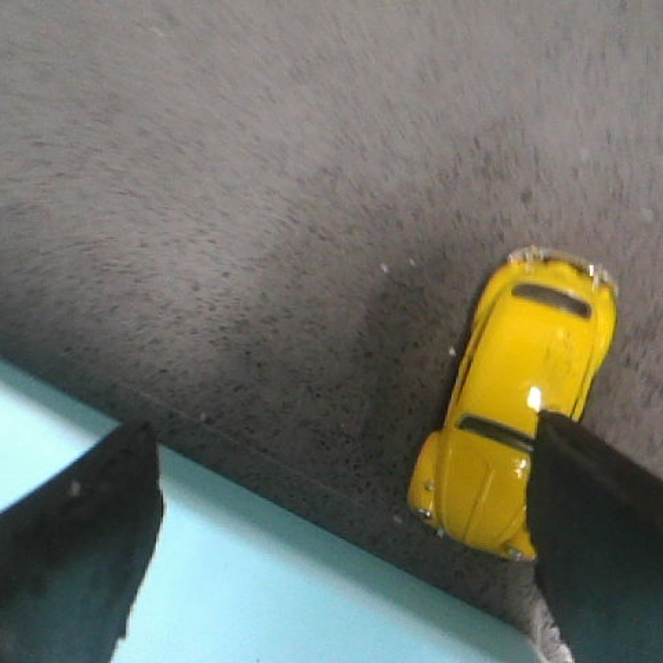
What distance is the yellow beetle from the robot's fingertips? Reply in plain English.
The fingertips are 115 millimeters from the yellow beetle.

